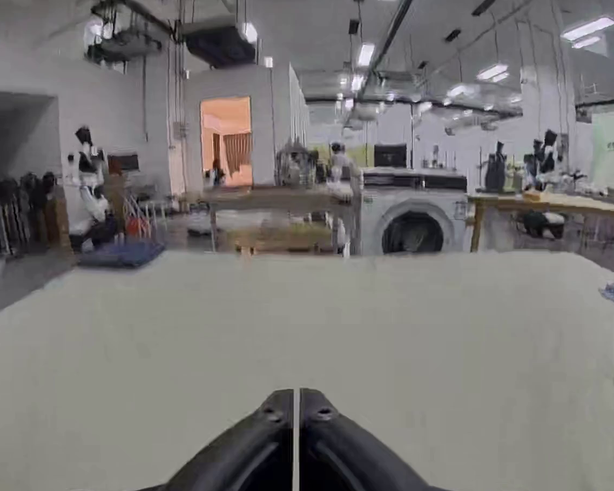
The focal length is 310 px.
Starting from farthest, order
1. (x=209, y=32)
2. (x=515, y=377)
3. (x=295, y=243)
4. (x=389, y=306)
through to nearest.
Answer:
(x=209, y=32) → (x=295, y=243) → (x=389, y=306) → (x=515, y=377)

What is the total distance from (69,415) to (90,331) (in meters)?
0.249

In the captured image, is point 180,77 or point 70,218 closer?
point 70,218

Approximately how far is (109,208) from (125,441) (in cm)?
384.9

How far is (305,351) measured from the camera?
20.40 inches

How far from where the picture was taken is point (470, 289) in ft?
2.501

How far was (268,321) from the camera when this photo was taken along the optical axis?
2.036 feet

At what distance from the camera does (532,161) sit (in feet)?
13.571

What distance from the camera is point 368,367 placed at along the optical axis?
475 mm

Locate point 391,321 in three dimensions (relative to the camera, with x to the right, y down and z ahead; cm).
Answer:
(17.8, 15.8, 61.9)

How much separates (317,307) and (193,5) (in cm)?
711.7

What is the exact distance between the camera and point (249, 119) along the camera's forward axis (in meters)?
6.162

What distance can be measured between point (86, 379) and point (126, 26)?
6.210 meters

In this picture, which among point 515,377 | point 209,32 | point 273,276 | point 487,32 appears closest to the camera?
point 515,377

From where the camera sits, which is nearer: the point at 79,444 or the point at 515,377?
the point at 79,444

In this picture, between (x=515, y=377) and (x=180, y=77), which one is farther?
(x=180, y=77)

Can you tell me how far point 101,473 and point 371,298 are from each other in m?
0.646

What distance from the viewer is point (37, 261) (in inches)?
109.51

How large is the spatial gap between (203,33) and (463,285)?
18.361 feet

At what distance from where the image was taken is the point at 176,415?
1.139ft

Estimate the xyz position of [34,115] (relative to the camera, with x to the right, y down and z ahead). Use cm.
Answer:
(-440.6, -219.0, 340.4)

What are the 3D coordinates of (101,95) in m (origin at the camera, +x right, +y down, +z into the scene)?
(-3.670, -2.760, 4.323)

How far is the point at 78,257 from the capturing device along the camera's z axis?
2963mm
